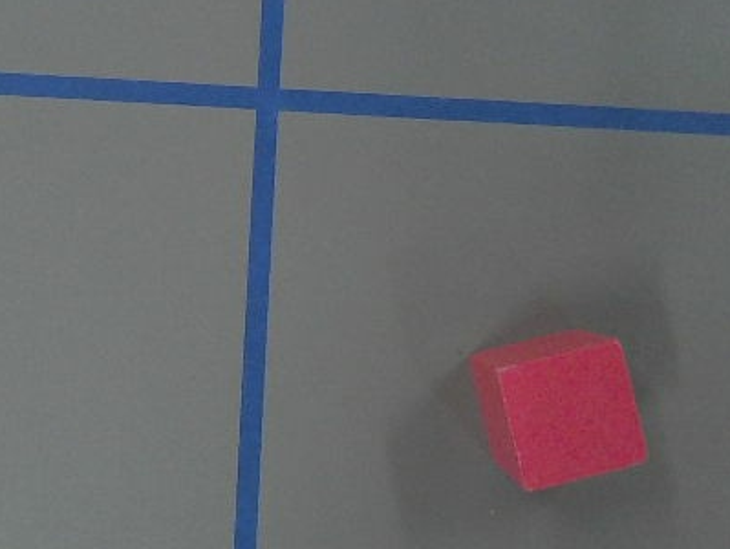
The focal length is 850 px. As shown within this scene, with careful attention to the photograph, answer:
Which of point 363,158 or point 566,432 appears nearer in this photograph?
point 566,432

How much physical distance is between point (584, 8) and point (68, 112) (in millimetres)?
237

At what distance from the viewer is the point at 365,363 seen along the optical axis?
384mm

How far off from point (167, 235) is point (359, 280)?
3.48 inches

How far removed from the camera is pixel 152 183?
1.219 ft

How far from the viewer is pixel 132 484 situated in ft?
1.226

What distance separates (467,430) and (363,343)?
0.061 meters

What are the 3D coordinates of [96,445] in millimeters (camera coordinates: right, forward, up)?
(-120, 371, -76)

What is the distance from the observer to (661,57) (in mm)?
394

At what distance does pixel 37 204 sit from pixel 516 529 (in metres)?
0.259

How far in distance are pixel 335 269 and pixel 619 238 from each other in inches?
5.06

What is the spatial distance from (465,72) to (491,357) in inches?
5.03

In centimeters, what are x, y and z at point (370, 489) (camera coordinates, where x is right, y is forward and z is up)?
(0.2, 38.5, -9.6)

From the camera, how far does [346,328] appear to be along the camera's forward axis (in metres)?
0.382

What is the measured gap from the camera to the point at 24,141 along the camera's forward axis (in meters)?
0.365

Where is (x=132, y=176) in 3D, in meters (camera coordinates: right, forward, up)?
(-0.104, 0.370, 0.044)

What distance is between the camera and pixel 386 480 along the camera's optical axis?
0.386m

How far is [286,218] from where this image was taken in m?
0.378

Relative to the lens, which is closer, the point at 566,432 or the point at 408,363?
the point at 566,432

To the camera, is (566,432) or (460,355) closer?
(566,432)

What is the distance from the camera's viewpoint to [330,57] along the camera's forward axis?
379 millimetres
